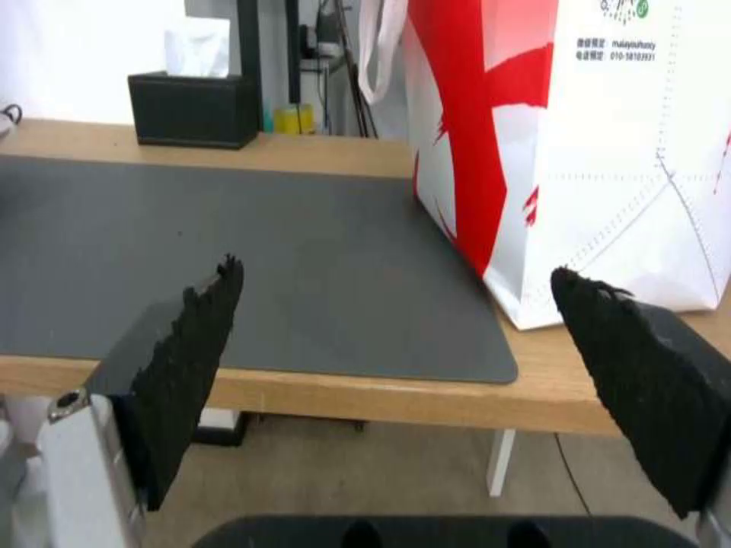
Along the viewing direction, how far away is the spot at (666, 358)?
~8.1 cm.
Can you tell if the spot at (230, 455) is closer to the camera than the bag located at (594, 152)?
No.
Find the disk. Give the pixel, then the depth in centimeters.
No disk in view.
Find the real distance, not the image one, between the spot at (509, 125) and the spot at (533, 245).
~7.0 cm.
